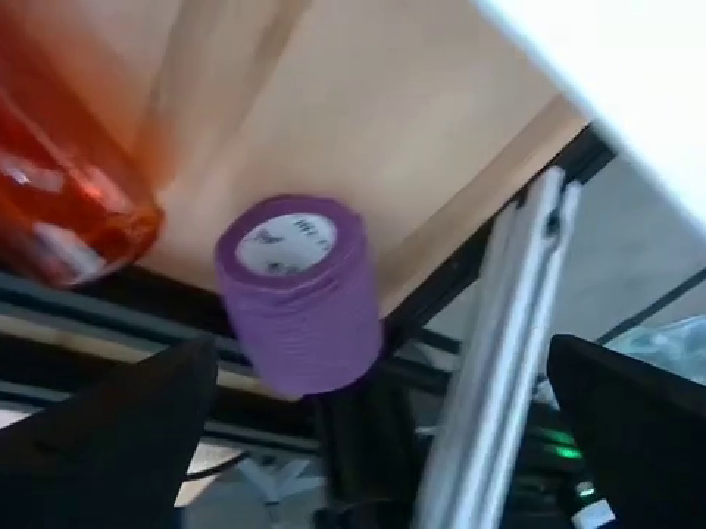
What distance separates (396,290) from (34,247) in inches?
4.96

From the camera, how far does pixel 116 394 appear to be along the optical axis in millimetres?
72

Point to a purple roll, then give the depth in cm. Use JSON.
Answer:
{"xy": [299, 294], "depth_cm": 12.6}

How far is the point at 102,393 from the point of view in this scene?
0.073 m

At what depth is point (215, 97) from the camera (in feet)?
0.416

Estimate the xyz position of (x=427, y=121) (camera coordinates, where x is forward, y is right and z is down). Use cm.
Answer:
(14.3, 2.2, -4.3)

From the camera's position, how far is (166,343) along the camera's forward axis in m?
0.166

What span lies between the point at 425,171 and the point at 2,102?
0.376 ft

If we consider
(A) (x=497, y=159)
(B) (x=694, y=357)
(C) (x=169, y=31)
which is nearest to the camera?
(C) (x=169, y=31)

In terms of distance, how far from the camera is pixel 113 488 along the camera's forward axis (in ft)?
0.219

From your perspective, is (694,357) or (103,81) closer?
(103,81)

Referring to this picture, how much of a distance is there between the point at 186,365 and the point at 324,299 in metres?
0.047

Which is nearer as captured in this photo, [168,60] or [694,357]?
[168,60]

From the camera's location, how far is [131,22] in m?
0.111

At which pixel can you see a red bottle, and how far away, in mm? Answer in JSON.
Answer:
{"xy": [8, 162], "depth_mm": 111}

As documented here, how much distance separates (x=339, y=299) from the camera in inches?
5.16

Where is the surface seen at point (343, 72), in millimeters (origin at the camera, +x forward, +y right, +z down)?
(128, -3, -51)

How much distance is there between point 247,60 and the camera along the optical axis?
121 mm

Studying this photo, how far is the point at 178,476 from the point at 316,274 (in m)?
0.059
